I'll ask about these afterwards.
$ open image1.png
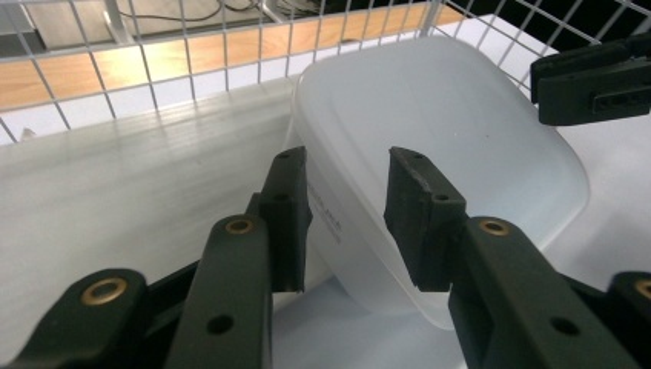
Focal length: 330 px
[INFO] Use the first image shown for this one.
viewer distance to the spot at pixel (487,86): 18 centimetres
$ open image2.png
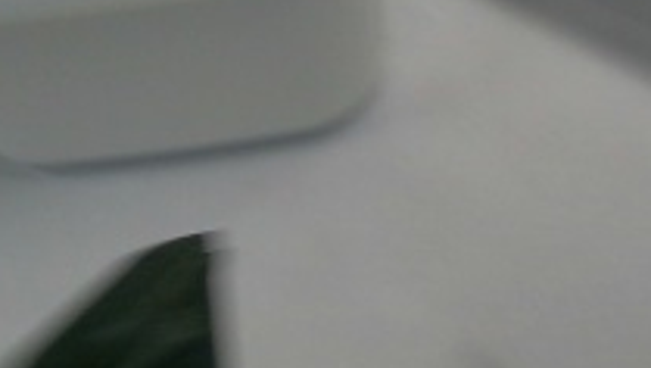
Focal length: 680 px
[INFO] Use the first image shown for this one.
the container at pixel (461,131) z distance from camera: 16 centimetres
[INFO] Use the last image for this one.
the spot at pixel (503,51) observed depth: 21 centimetres
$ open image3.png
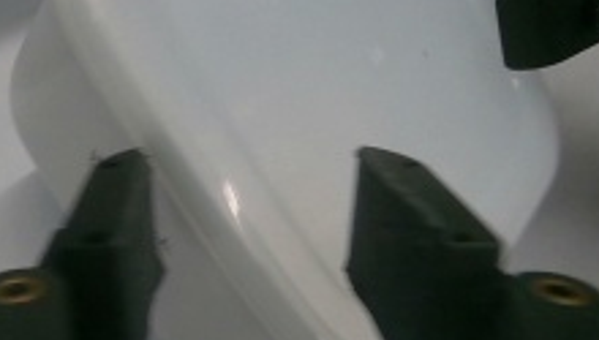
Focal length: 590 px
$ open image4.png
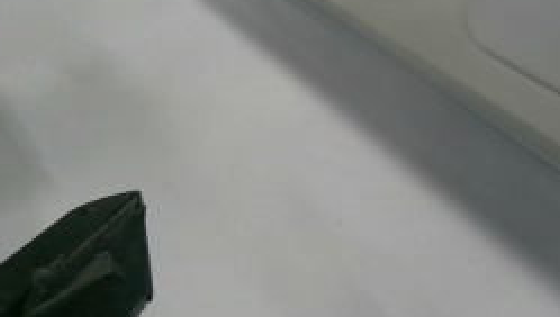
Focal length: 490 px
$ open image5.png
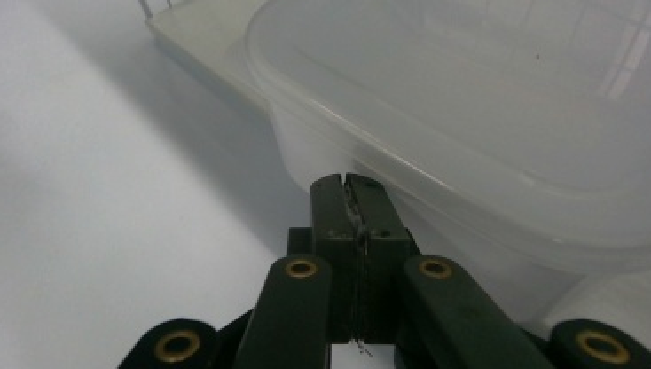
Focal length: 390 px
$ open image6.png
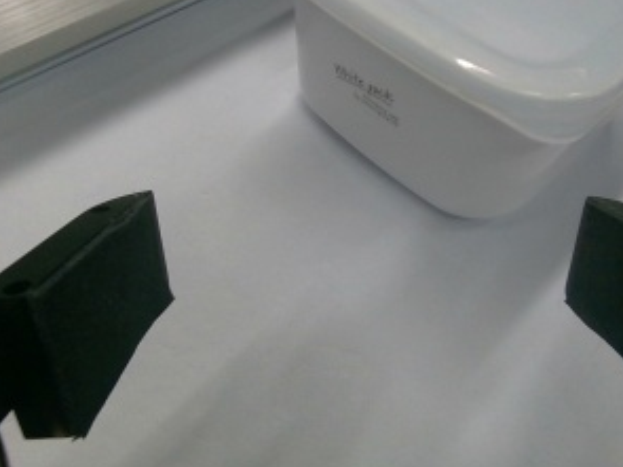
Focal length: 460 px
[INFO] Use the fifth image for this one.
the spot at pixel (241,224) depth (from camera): 17 centimetres
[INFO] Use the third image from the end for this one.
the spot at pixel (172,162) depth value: 24 centimetres
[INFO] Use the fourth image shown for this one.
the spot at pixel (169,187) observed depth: 23 centimetres
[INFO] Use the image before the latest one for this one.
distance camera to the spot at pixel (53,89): 24 centimetres
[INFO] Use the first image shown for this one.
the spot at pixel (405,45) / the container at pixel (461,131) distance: 6 centimetres
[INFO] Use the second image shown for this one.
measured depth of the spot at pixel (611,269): 16 centimetres
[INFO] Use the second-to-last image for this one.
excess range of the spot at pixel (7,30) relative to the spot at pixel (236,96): 7 centimetres
